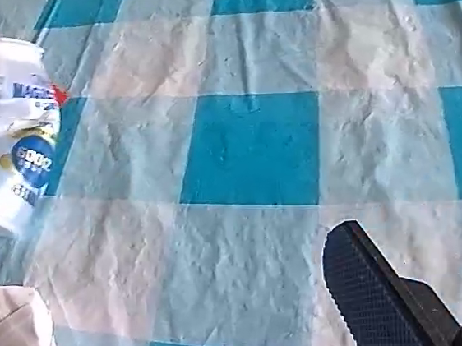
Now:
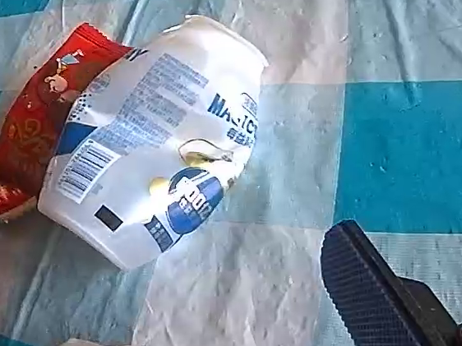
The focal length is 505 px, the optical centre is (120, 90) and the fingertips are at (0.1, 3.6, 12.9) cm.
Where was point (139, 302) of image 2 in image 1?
[28, 259]
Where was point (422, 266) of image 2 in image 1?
[250, 229]
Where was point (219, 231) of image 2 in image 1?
[92, 206]
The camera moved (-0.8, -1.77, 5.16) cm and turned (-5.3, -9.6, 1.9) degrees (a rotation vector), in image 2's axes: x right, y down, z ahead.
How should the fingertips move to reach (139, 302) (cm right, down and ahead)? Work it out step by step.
In image 1: (28, 259)
Lens distortion: significant, but it mostly cancels in the depth
With the camera's turn undone = (28, 259) rotated by (5.3, 9.6, -1.9) degrees = (120, 208)
Shift in y = 208 - 302 = -94 px
Pixels from centre = 208 - 90 = 118 px
Depth = (focal length * move down - pixels from centre * move ahead) / shift = (505 * (-1.77) - 118 * 5.16) / (-94) = (-893.85 - 608.88) / (-94) = -1502.73 / (-94) = 16.0 cm
Right of the camera ≈ 0.6 cm
Down from the camera ≈ 7.2 cm
Offset = (right, down, depth) - fingertips = (0.6, 7.2, 16.0) - (0.1, 3.6, 12.9) = (0.5, 3.6, 3.1) cm
Between the fingers? no
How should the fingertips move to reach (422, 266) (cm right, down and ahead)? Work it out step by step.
In image 1: (250, 229)
Lens distortion: too large to triangulate
Estimated depth ≈ 12.1 cm
Right of the camera ≈ 8.8 cm
Down from the camera ≈ 5.1 cm
Offset = (right, down, depth) - fingertips = (8.8, 5.1, 12.1) - (0.1, 3.6, 12.9) = (8.7, 1.5, -0.8) cm
Between the fingers? no
